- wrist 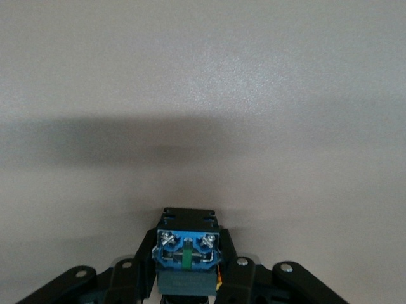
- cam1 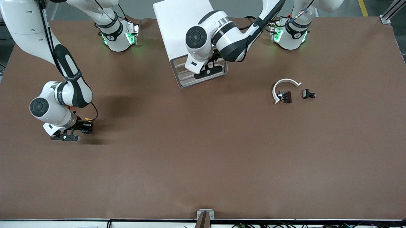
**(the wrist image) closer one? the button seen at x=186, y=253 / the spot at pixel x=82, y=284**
spot at pixel x=82, y=284

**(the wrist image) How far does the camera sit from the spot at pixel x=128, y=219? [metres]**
0.152

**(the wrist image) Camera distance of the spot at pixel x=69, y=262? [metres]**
0.154

